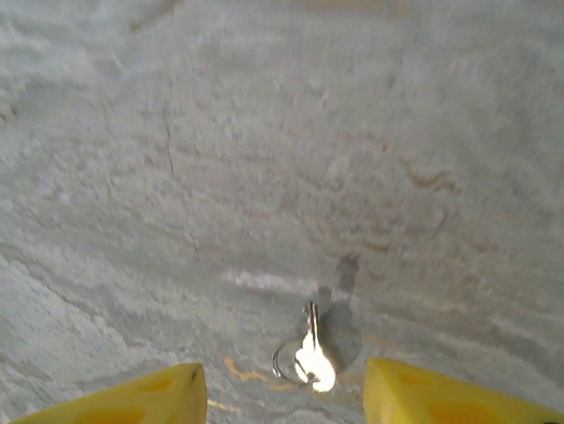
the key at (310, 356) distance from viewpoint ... 5.0 inches.
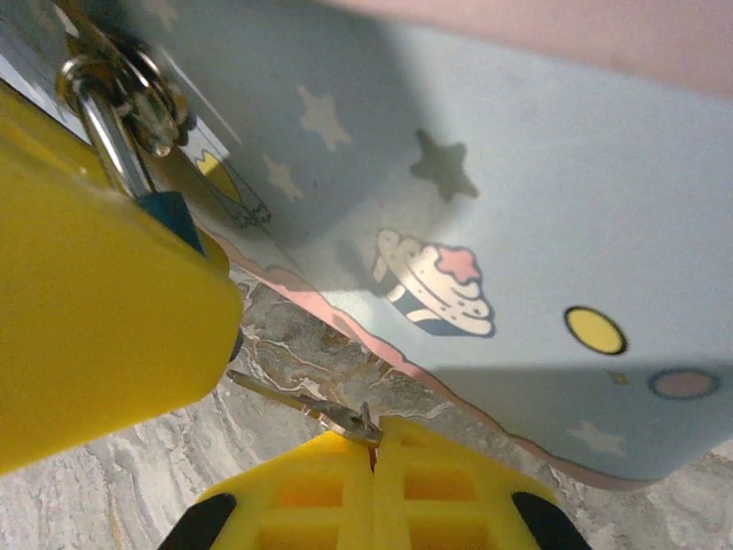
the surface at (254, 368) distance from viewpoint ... 5.9 inches.
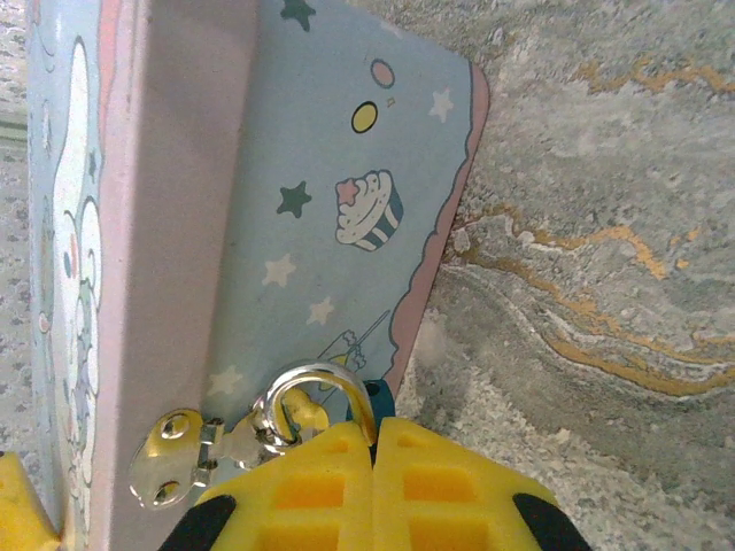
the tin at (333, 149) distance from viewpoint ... 3.0 inches.
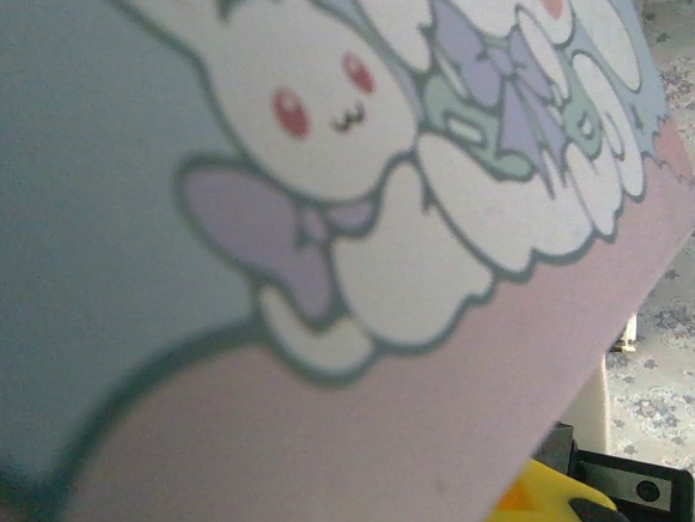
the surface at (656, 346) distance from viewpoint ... 21.8 inches.
